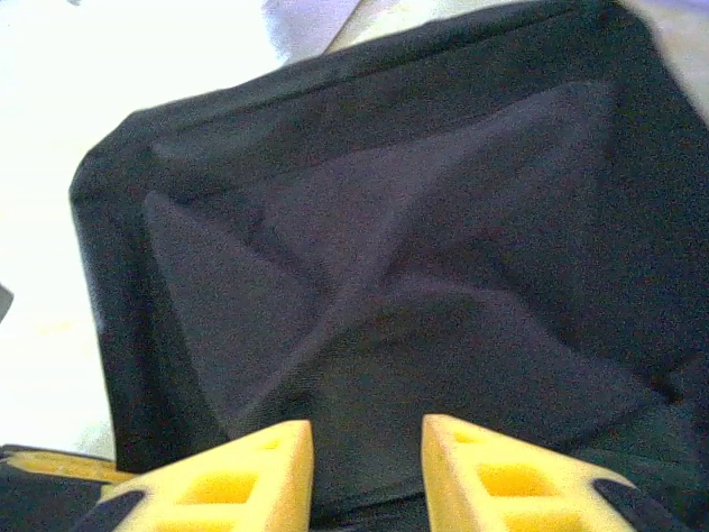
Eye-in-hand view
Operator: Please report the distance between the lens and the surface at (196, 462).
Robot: I'd estimate 2.8 inches.
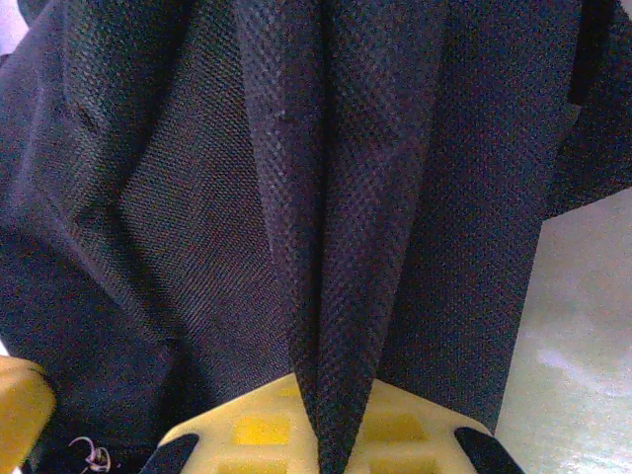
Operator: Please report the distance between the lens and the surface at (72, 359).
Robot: I'd estimate 5.8 inches.
